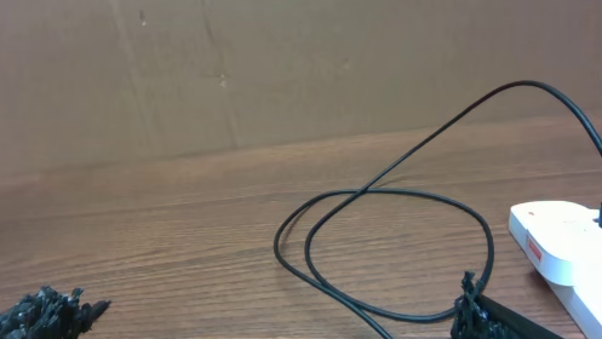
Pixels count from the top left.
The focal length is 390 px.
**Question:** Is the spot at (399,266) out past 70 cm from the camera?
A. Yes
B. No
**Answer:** B

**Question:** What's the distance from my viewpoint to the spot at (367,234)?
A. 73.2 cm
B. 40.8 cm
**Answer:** B

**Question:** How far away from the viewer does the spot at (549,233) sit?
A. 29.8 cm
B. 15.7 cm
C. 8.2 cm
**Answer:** A

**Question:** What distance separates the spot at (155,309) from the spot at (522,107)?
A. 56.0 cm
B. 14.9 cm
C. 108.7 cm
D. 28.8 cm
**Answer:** A

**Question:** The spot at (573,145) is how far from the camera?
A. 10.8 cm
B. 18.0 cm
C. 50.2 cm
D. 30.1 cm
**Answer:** C

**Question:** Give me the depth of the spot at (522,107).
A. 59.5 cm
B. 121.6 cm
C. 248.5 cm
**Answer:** A

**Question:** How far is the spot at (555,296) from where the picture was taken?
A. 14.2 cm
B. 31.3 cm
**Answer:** B

